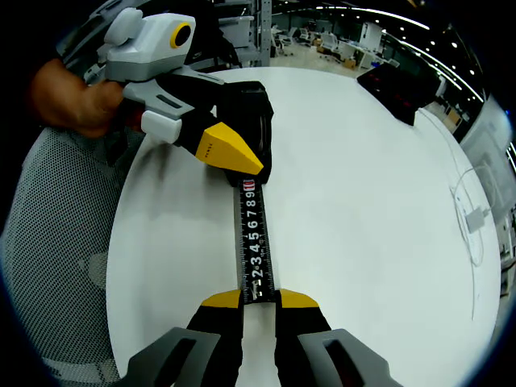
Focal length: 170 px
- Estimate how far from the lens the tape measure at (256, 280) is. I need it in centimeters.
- I'd estimate 11.1 centimeters.
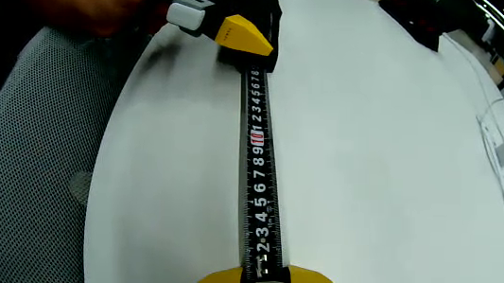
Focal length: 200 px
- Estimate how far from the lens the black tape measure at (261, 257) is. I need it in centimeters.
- I'd estimate 10.7 centimeters.
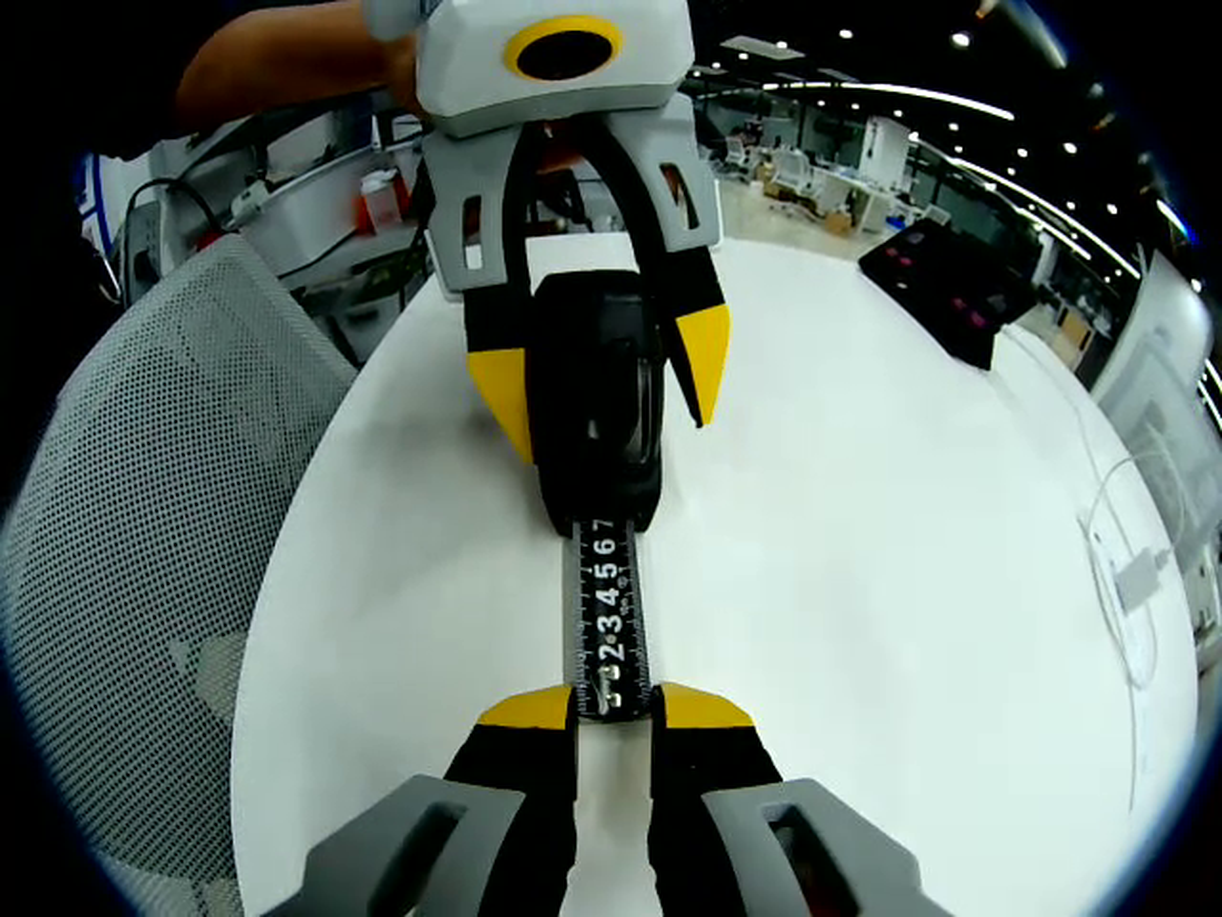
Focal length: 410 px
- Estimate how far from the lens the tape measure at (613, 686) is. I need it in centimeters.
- I'd estimate 11.4 centimeters.
